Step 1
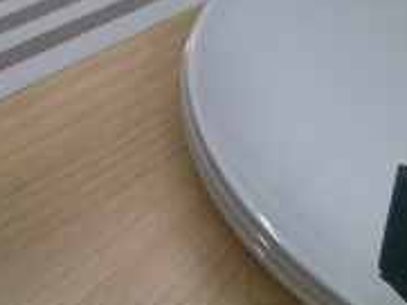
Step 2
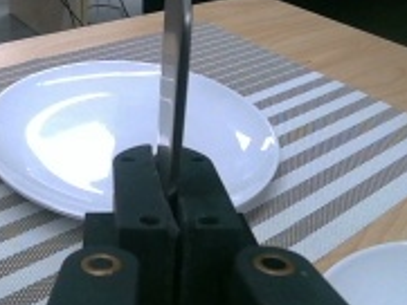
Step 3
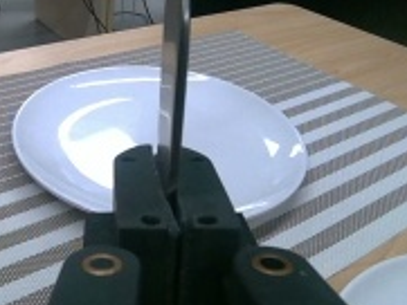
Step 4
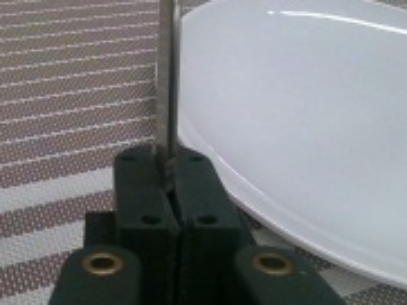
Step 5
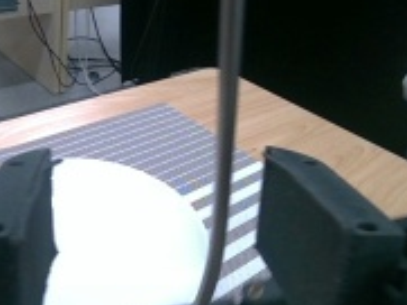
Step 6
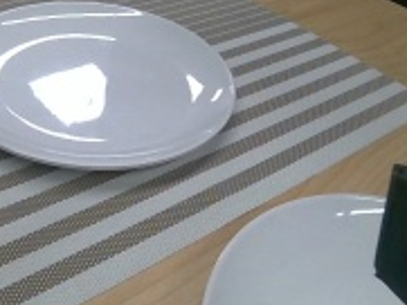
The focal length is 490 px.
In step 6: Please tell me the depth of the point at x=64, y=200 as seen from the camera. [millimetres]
261 mm.

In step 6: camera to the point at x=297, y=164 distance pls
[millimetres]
331 mm.

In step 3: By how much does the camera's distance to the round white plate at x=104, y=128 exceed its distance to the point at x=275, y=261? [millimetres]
278 mm.

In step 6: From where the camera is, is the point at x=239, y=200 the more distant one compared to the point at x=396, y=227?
Yes.

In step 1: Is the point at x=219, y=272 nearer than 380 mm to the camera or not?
Yes.

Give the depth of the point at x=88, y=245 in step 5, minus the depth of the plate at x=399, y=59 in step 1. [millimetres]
140 mm.

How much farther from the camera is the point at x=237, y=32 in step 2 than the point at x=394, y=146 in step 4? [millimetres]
323 mm.

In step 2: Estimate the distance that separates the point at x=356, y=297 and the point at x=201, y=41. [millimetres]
343 mm.

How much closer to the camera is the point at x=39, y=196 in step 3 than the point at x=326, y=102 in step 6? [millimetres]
109 mm.

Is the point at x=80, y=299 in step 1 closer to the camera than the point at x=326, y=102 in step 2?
Yes.

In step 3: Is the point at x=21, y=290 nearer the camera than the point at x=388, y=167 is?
Yes.

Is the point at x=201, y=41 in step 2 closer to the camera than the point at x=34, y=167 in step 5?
No.

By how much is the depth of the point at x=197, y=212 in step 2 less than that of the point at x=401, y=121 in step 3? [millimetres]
365 mm.

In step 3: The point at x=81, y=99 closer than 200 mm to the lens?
No.

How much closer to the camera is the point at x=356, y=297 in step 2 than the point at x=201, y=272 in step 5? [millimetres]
110 mm.

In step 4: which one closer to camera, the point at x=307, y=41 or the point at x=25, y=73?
The point at x=25, y=73.

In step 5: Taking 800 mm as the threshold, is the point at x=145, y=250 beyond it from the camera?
No.

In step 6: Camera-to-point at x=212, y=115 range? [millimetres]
327 mm.

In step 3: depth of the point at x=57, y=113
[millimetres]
351 mm.

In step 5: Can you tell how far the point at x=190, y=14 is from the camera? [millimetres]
1586 mm.

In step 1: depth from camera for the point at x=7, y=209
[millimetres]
157 mm.

